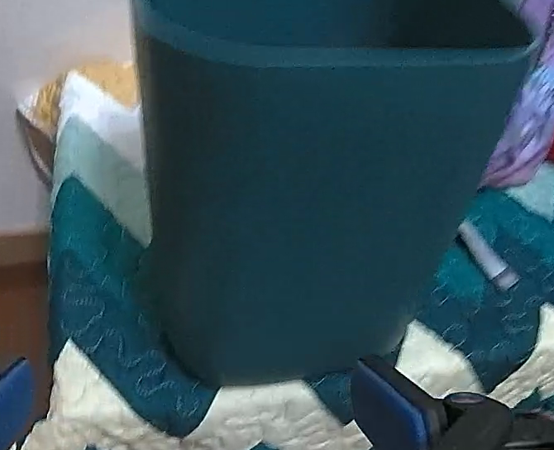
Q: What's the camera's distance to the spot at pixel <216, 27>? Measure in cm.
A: 46.2 centimeters.
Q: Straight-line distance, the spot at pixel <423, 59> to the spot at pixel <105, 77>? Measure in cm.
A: 56.1 centimeters.
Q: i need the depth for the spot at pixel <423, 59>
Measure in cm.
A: 27.0 centimeters.
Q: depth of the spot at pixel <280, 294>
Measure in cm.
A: 38.3 centimeters.
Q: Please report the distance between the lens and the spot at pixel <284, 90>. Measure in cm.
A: 26.4 centimeters.
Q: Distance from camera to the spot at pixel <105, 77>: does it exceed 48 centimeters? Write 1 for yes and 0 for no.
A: 1
